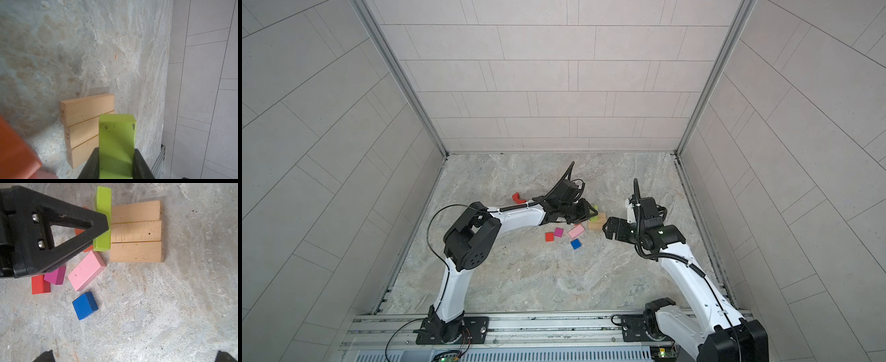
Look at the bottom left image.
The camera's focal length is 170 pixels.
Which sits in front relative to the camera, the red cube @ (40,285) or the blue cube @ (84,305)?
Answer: The blue cube.
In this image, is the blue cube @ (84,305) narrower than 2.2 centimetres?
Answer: Nope.
